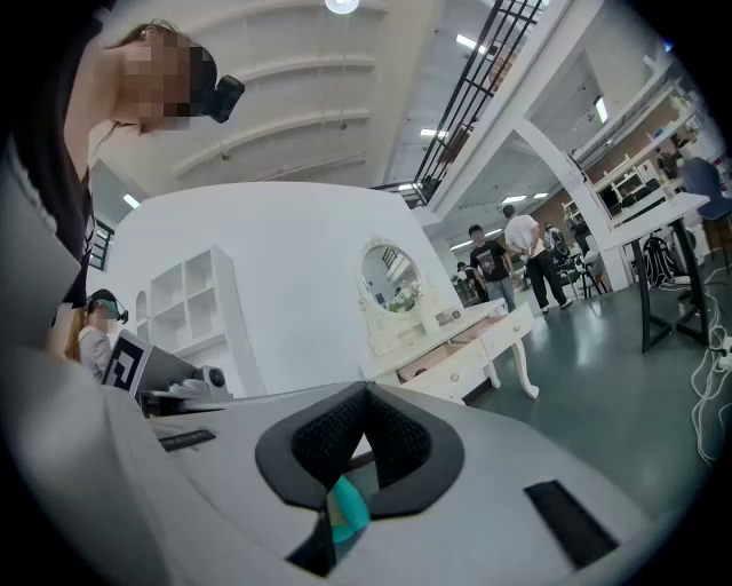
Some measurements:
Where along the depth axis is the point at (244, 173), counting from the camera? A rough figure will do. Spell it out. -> three hundred fifty-two centimetres
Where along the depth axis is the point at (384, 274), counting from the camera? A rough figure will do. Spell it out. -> one hundred thirty-five centimetres
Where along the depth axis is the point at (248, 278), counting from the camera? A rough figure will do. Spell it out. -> one hundred seventeen centimetres
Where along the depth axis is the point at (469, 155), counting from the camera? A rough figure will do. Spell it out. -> two hundred eight centimetres
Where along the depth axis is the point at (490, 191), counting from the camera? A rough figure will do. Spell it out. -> three hundred twenty-five centimetres
